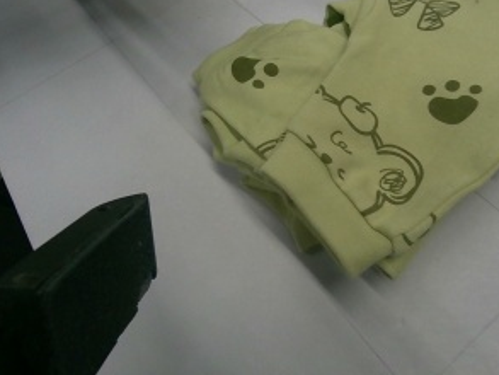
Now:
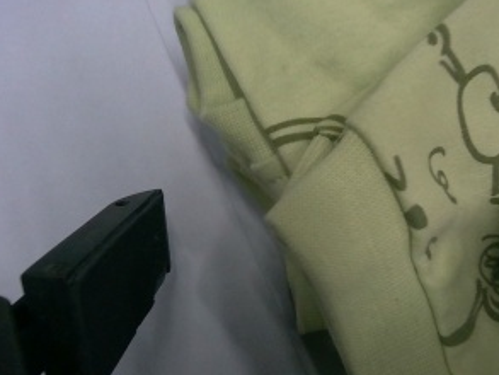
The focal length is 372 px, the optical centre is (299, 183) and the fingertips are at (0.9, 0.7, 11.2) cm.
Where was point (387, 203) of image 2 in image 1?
[310, 155]
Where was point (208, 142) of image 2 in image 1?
[228, 176]
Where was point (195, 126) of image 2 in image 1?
[219, 171]
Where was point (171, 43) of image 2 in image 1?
[197, 134]
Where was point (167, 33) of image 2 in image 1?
[192, 129]
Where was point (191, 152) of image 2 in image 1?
[220, 185]
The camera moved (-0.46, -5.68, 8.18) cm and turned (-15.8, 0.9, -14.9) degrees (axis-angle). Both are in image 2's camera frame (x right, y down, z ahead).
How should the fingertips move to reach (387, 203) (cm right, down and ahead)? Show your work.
In image 1: (310, 155)
Lens distortion: small
Corrected for the turn = (310, 155) rotated by (15.8, -0.9, 14.9) degrees = (326, 51)
Parallax in y = 51 - 203 = -152 px
Pixels from centre = 51 - 183 = -132 px
Depth = (focal length · move down - pixels from centre · move ahead) / parallax = (372 · (-5.68) - (-132) · 8.18) / (-152) = (-2112.96 - (-1079.76)) / (-152) = -1033.2 / (-152) = 6.8 cm
Right of the camera = (x - centre x) · depth / focal length = (387 - 299) · 6.8 / 372 = 1.6 cm
Down from the camera = (y - centre y) · depth / focal length = (203 - 183) · 6.8 / 372 = 0.4 cm
Offset = (right, down, depth) - fingertips = (1.6, 0.4, 6.8) - (0.9, 0.7, 11.2) = (0.7, -0.3, -4.4) cm
Is that point where the fingertips would close? maybe
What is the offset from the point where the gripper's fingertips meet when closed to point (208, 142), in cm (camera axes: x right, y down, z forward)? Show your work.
In image 1: (228, 176)
Lens distortion: small
Corrected for the turn = (228, 176) rotated by (15.8, -0.9, 14.9) degrees = (236, 51)
Parallax in y = 51 - 142 = -91 px
Pixels from centre = 51 - 183 = -132 px
Depth = (focal length · move down - pixels from centre · move ahead) / parallax = (372 · (-5.68) - (-132) · 8.18) / (-91) = (-2112.96 - (-1079.76)) / (-91) = -1033.2 / (-91) = 11.4 cm
Right of the camera = (x - centre x) · depth / focal length = (208 - 299) · 11.4 / 372 = -2.8 cm
Down from the camera = (y - centre y) · depth / focal length = (142 - 183) · 11.4 / 372 = -1.3 cm
Offset = (right, down, depth) - fingertips = (-2.8, -1.3, 11.4) - (0.9, 0.7, 11.2) = (-3.7, -2.0, 0.2) cm
Is that point where the fingertips would close? maybe
